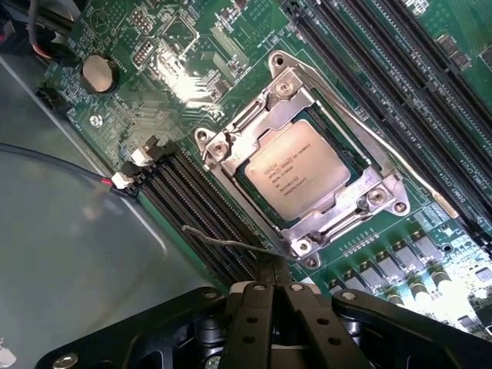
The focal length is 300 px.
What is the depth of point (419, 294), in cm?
15.5
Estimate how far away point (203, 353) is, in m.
0.101
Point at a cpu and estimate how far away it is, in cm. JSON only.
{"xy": [298, 171], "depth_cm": 15.4}
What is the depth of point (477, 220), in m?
0.141
